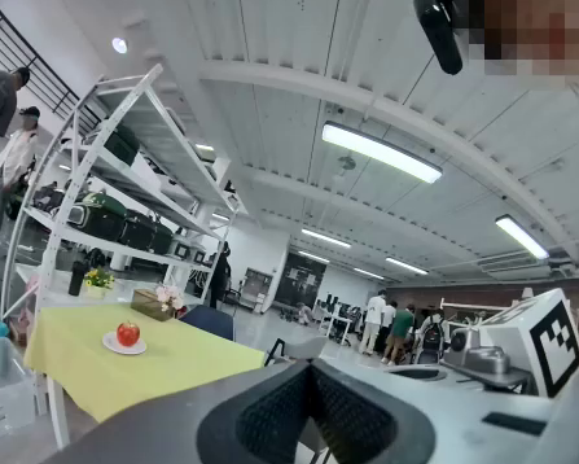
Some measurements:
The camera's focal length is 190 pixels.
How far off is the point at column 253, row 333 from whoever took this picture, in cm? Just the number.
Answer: 346.5
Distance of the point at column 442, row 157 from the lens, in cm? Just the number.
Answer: 171.0
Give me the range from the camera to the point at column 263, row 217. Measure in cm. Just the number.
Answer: 538.8
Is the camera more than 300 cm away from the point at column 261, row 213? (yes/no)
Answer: yes
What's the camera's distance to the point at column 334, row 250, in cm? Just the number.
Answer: 523.7
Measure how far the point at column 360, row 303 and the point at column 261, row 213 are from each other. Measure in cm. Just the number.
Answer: 373.5
